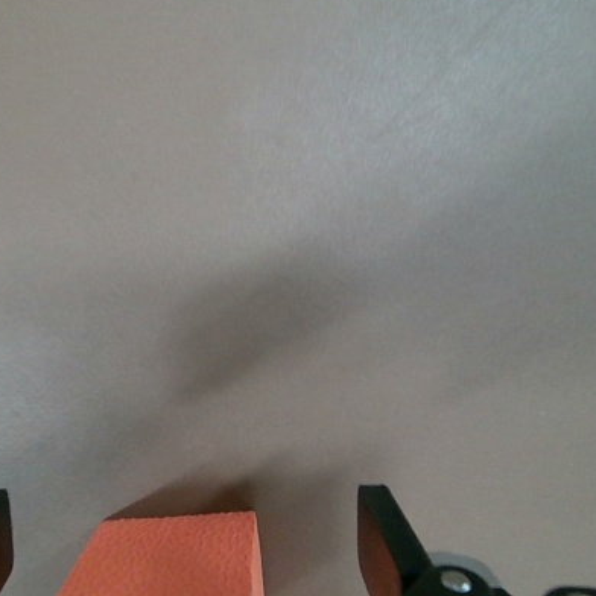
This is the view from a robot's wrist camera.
[request] Which way should you move, and how far in each direction, so you point directly at the orange block near x=168, y=581? Reply in plain English.
[reply] That's 0.6cm left and 3.4cm down.
[request] The orange block near x=168, y=581: how far in front of the fingers, along the direction the hand points? Reply in plain English.
[reply] Approximately 1.3cm.
